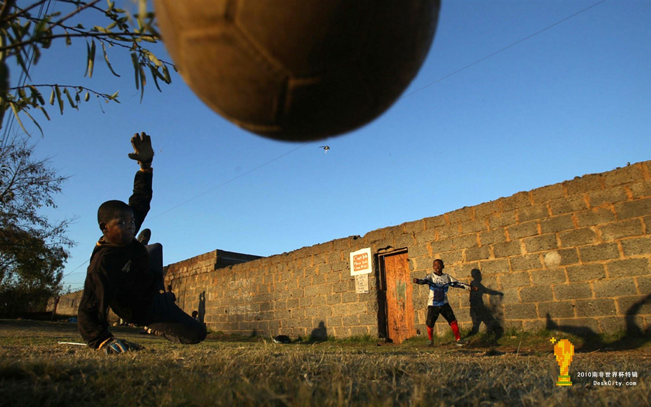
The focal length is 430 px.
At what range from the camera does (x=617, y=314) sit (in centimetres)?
593

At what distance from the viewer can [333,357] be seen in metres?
3.01

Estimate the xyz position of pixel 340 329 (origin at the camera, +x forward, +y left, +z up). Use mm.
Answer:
(9844, -335, -2872)

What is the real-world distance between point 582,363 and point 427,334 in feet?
15.9

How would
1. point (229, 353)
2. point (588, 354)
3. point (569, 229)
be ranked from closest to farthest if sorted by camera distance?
point (229, 353), point (588, 354), point (569, 229)

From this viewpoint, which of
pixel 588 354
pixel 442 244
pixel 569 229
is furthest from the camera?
pixel 442 244

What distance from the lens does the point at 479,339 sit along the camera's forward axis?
286 inches

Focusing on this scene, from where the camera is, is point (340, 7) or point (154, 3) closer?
point (340, 7)

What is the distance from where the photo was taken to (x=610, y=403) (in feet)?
5.93

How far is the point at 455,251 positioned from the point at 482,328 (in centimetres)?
142

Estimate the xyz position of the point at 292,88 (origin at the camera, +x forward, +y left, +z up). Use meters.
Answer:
(1.52, 0.12, 0.40)

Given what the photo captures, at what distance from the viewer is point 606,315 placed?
238 inches

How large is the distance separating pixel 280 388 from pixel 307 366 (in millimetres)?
692

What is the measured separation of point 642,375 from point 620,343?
3709 mm

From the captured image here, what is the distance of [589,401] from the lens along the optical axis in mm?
1833

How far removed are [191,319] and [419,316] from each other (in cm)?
518

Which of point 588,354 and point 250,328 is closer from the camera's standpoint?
point 588,354

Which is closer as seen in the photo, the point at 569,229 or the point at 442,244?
the point at 569,229

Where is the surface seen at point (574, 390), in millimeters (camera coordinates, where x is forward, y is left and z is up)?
(2141, -1235, -925)

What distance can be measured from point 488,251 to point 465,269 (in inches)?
22.1

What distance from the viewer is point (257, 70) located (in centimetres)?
147

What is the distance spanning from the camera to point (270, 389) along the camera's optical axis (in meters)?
1.64

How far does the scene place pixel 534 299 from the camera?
6789mm
